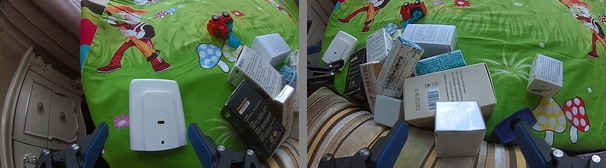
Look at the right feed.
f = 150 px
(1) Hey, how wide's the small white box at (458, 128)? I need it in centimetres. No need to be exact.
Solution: My estimate is 4 centimetres.
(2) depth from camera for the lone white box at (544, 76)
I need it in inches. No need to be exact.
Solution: Estimated at 6 inches.
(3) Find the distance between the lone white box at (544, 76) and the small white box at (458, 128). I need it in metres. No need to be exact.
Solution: About 0.12 metres apart.
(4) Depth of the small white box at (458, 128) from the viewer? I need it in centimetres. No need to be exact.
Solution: 11 centimetres from the camera.
